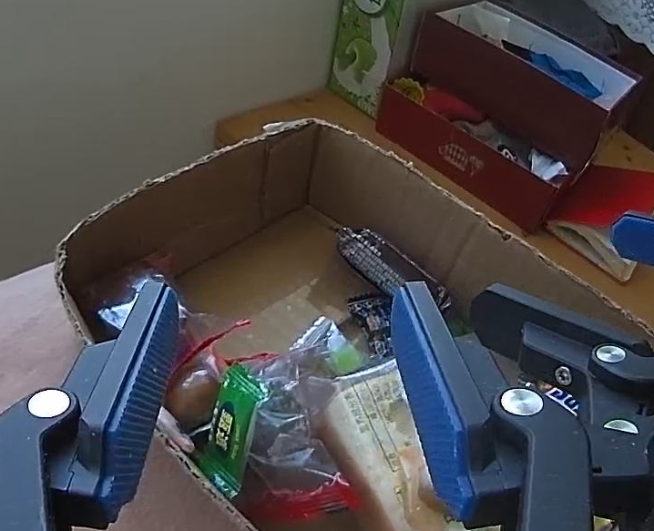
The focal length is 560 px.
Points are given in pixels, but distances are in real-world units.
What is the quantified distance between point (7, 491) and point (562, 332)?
12.2 cm

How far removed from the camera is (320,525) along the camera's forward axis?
0.212m

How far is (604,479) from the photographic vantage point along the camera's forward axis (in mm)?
74

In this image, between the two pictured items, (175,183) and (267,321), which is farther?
(267,321)

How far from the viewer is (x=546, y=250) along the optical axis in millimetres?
712

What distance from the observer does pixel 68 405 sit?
0.077m

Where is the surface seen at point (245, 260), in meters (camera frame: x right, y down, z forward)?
(-0.044, -0.002, 0.300)

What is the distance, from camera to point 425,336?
104mm

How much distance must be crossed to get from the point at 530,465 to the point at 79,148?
2.306 ft

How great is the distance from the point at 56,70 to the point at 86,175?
16.9 centimetres

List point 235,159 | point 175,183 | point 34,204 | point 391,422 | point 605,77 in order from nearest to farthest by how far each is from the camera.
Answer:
point 391,422, point 175,183, point 235,159, point 34,204, point 605,77

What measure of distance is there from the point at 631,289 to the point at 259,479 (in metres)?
0.650

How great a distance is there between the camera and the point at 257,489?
20.1cm

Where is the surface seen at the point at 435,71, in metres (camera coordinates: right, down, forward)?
(0.163, -0.279, 0.776)

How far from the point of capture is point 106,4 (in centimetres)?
54.9

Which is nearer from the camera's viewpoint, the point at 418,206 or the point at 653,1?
the point at 418,206

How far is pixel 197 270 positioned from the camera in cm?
29.1

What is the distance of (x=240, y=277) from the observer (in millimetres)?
293

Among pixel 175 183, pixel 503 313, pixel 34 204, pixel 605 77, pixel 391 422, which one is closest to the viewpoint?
pixel 503 313

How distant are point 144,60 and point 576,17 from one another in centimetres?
77.4

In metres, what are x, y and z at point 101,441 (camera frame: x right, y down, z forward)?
(-0.031, 0.027, 0.074)

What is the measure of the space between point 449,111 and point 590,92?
0.742 feet

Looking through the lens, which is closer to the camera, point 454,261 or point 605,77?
point 454,261
